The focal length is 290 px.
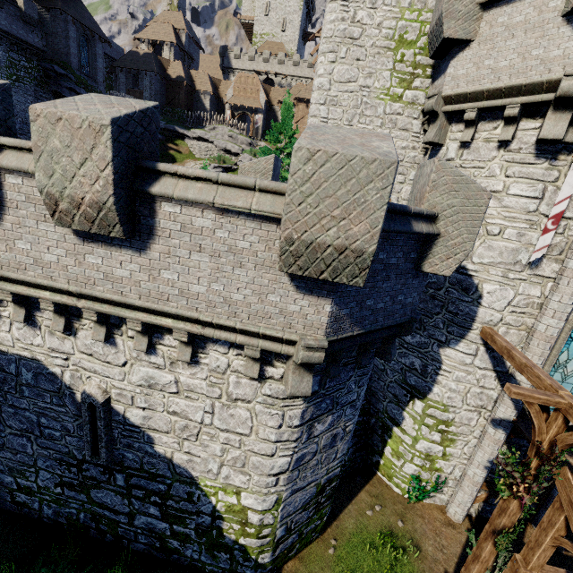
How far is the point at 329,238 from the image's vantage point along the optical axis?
3984mm

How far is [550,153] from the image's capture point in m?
7.55

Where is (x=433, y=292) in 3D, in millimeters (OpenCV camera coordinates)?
(5157, 204, 10031)

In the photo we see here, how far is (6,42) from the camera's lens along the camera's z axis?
86.4 ft

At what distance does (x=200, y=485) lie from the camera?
7.45m

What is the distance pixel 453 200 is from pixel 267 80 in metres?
67.5

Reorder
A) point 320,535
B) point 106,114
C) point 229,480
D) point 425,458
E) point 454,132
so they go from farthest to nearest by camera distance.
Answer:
1. point 425,458
2. point 320,535
3. point 454,132
4. point 229,480
5. point 106,114

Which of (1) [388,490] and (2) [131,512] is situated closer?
(2) [131,512]

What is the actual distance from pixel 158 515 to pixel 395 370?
9.15 metres

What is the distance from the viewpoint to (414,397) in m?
10.9

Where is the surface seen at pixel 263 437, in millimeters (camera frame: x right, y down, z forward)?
(-530, 3503, 6652)

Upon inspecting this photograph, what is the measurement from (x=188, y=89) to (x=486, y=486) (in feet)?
187

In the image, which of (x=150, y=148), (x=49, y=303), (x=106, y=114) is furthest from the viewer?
(x=49, y=303)

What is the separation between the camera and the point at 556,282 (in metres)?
8.20

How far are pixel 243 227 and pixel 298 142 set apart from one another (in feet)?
5.36

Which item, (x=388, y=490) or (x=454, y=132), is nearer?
(x=454, y=132)

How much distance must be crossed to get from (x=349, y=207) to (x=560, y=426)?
6.62m

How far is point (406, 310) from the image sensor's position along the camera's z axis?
22.1 feet

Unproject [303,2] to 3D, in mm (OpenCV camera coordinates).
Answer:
(3326, -57082, 57531)

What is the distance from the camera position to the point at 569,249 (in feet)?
26.1

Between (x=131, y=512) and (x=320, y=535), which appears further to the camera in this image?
(x=320, y=535)

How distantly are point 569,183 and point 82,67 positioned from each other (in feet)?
156

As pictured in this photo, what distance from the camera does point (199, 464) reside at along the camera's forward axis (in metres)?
7.23
